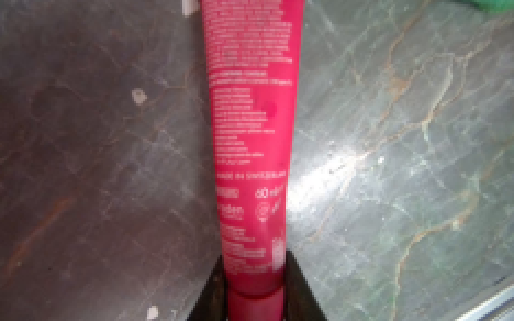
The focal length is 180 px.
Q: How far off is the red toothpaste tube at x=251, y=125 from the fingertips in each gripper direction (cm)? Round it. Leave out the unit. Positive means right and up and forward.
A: 0, 7, 1
